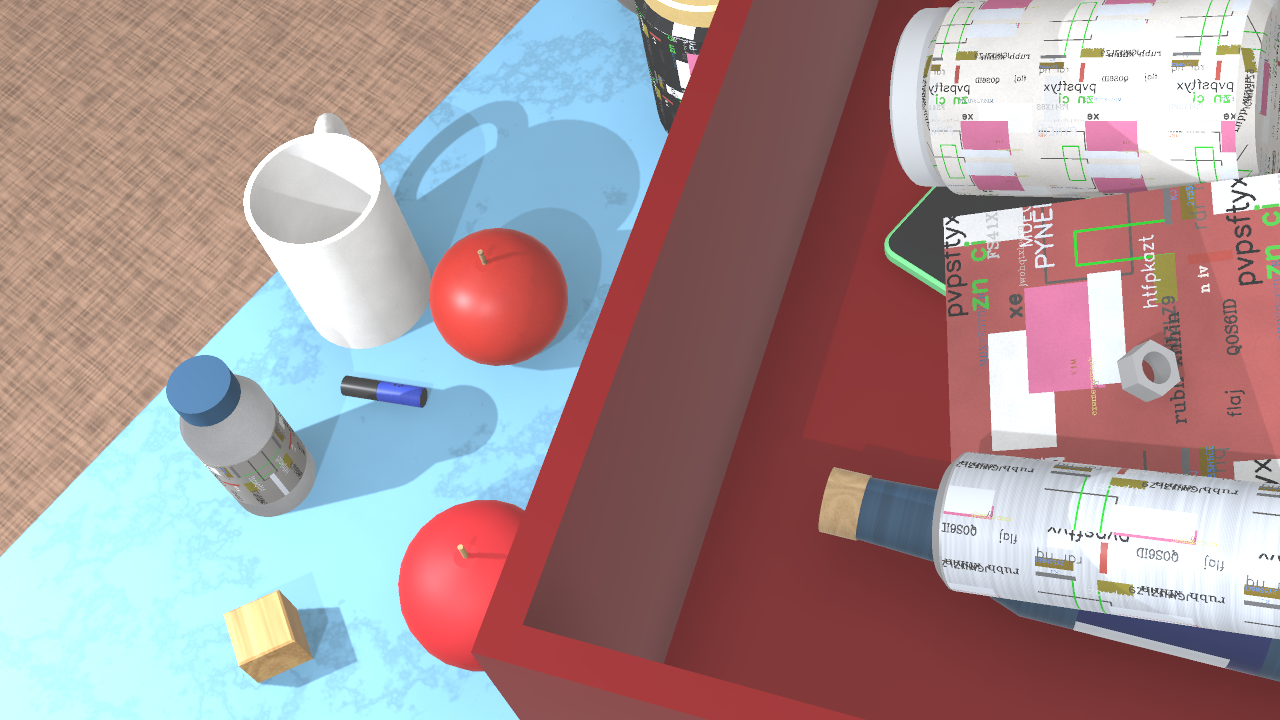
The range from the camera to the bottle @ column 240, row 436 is 28.3 inches.
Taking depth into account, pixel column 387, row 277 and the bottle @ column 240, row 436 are 4.5 inches apart.
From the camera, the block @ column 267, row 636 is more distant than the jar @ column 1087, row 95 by 3.7 inches.
